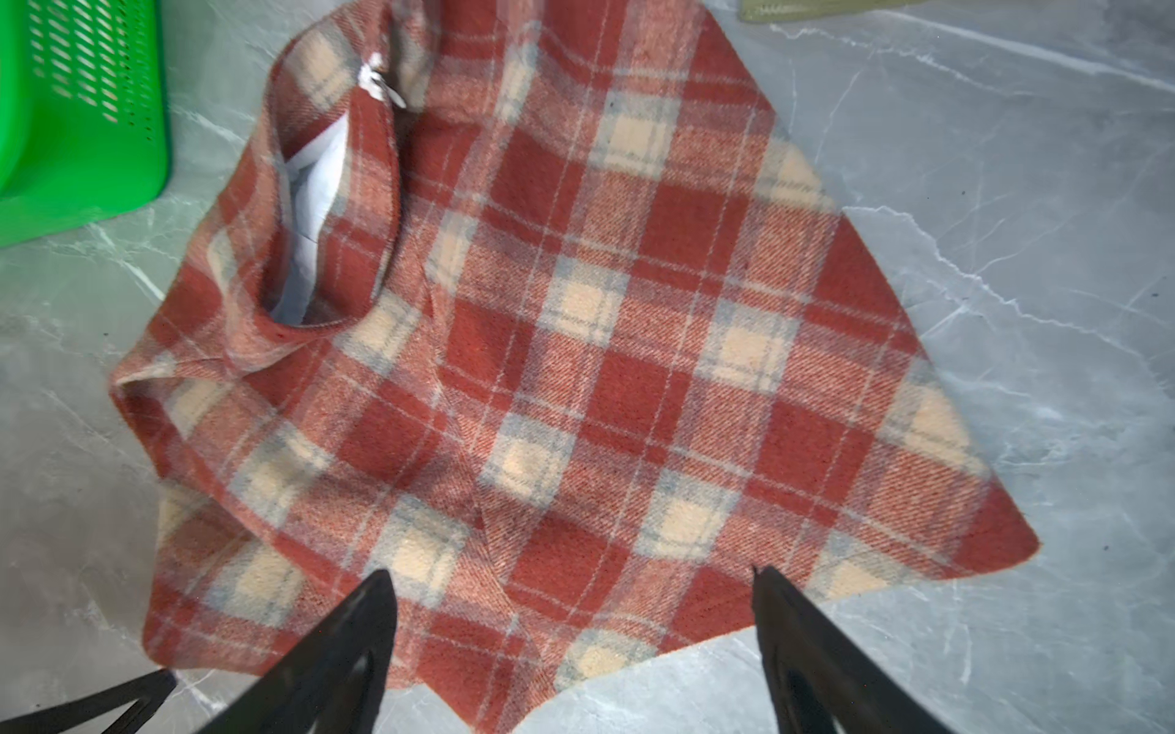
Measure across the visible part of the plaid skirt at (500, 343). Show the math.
True span ≈ 45.1 cm
Edges: (150, 458), (853, 228)
Span in the image = √((853 - 150)² + (458 - 228)²) = 740 px
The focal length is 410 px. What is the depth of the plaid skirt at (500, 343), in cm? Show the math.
Distance from the camera = focal length · true span / span in the image = 410 · 45.1 / 740 = 25.0 cm
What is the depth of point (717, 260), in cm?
23.0
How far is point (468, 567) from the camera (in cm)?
22.1
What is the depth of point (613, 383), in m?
0.240
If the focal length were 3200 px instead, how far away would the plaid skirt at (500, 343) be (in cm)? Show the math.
Distance from the camera = focal length · true span / span in the image = 3200 · 45.1 / 740 = 195.0 cm
